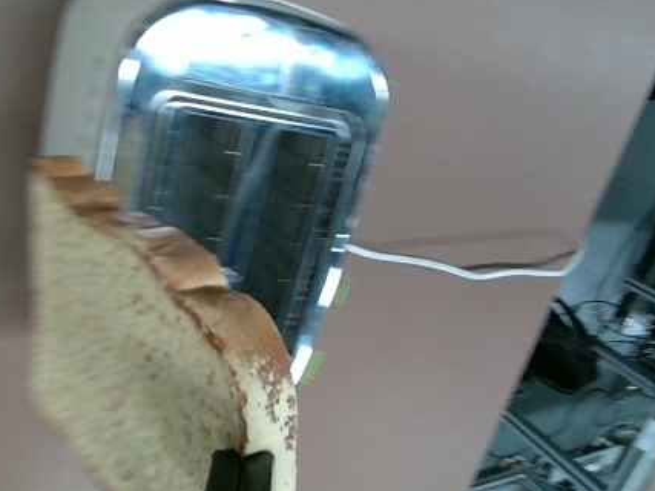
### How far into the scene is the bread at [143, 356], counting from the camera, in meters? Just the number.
0.174

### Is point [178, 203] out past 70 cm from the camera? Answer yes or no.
No

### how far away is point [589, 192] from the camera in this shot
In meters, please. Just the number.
0.768

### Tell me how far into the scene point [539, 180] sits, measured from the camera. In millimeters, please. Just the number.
708

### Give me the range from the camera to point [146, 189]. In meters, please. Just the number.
0.280

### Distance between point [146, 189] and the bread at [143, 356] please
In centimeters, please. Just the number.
12.5

